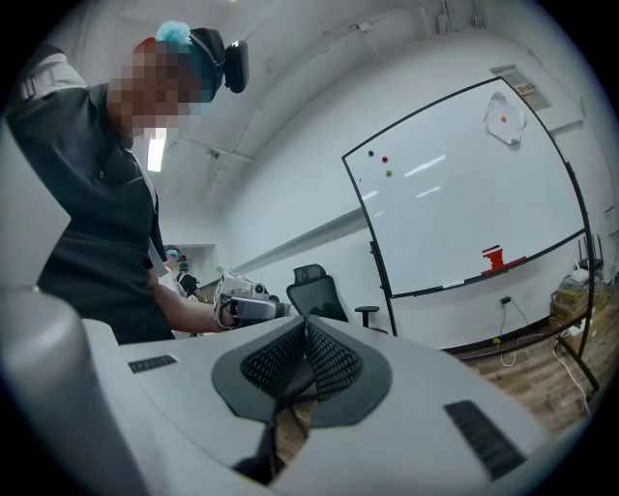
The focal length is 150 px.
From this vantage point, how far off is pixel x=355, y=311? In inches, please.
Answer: 49.7 in
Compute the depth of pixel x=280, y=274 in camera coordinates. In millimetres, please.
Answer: 2002 mm
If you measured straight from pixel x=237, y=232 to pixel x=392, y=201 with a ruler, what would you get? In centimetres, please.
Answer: 262.8 cm
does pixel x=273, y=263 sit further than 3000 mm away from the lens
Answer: Nope
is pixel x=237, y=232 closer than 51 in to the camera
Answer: Nope
